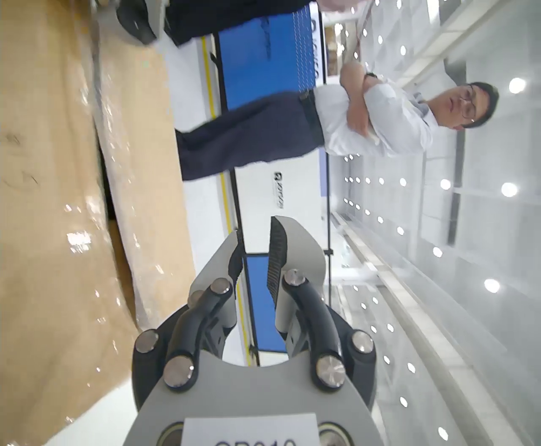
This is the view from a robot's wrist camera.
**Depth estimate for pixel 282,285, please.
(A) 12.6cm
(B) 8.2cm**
B

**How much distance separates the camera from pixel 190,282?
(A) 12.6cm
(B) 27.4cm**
B

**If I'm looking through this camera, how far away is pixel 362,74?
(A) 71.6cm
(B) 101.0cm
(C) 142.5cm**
A

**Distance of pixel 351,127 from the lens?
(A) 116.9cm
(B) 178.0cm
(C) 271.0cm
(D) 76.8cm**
D

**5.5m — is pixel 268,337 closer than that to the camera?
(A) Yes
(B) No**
A

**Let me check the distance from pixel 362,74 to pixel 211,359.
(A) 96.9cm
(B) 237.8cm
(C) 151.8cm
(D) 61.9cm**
A

